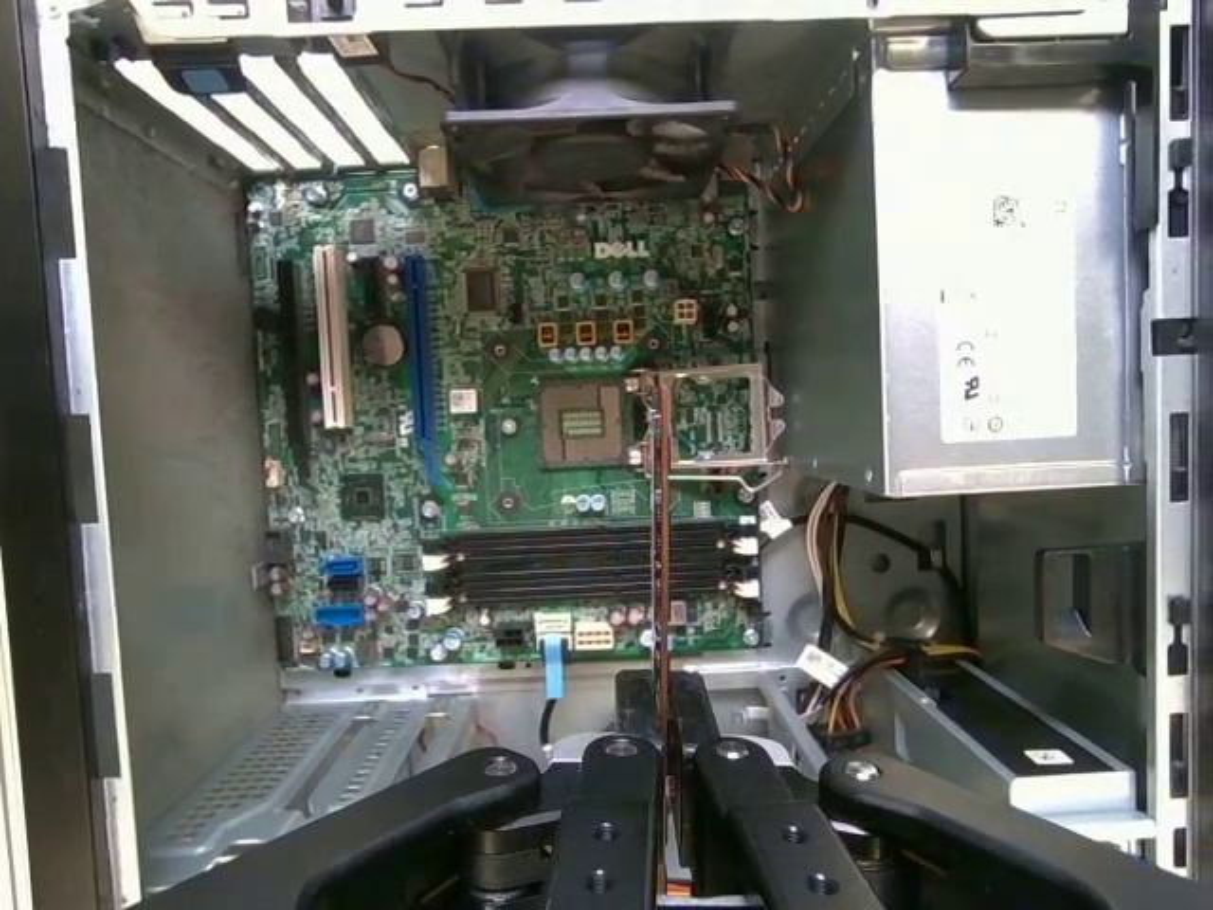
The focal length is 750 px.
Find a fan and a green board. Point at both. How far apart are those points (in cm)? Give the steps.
Fan: at (571, 118), depth ≈ 22.7 cm
Green board: at (550, 302), depth ≈ 36.8 cm
Gap in the image plane ≈ 3.1 cm
Depth gap = 36.8 − 22.7 = 14.1 cm
Straight-line distance = √(gap in the image plane² + depth gap²) = √(3.1² + 14.1²) = 14.4 cm
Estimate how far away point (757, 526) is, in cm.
35.8
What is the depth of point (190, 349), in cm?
31.5
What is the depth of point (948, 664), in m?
0.343
